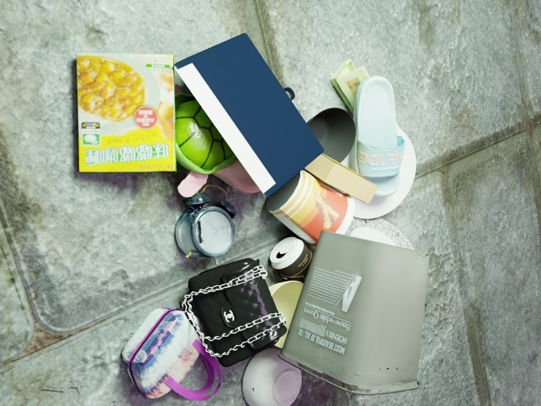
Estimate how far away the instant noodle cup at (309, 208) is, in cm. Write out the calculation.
Edge pixels: (285, 183), (344, 233)
Real span ~ 14.2 cm
Span in the image = sqrt((344 - 285)**2 + (233 - 183)**2) = 77 px
Focal length ~ 520 px
Depth = focal length * real span / span in the image = 520 * 14.2 / 77 = 95.9 cm
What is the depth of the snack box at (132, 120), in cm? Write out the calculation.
Edge pixels: (125, 53), (125, 171)
Real span ~ 16.8 cm
Span in the image = 171 - 53 = 118 px
Depth = focal length * real span / span in the image = 520 * 16.8 / 118 = 74.0 cm
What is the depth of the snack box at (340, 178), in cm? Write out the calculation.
Edge pixels: (311, 161), (373, 196)
Real span ~ 13.4 cm
Span in the image = sqrt((373 - 311)**2 + (196 - 161)**2) = 71 px
Depth = focal length * real span / span in the image = 520 * 13.4 / 71 = 98.1 cm
